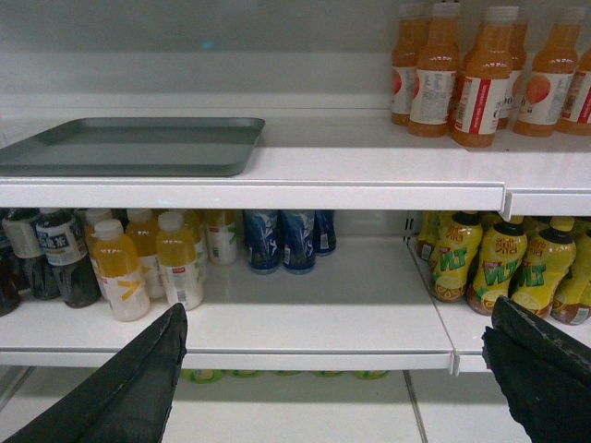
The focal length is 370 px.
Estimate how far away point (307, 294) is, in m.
0.73
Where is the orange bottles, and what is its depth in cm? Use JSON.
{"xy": [480, 75], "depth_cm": 55.5}
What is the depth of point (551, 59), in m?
0.59
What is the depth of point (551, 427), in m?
0.08
